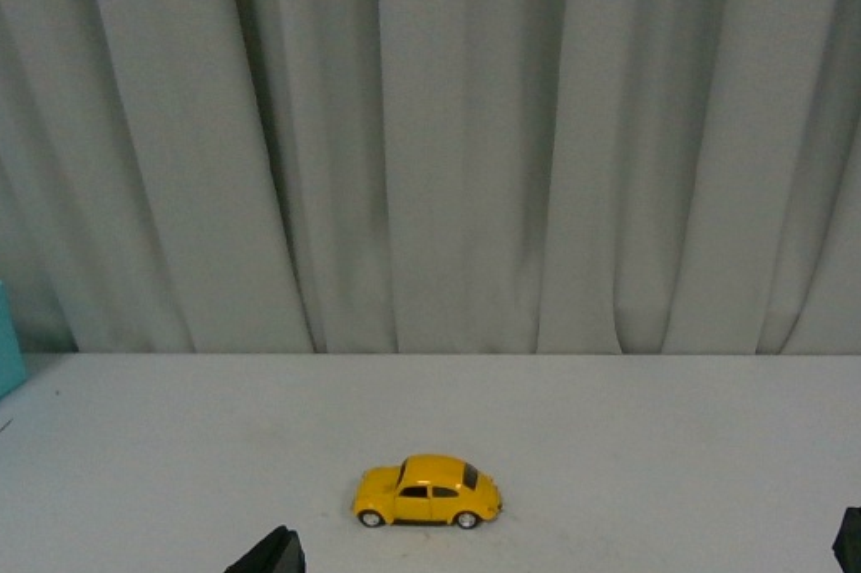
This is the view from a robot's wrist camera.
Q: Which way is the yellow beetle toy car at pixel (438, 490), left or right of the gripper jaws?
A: Left
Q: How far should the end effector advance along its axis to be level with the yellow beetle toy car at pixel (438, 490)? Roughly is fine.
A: Around 0.27 m
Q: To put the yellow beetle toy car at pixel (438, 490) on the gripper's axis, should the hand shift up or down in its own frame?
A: Down
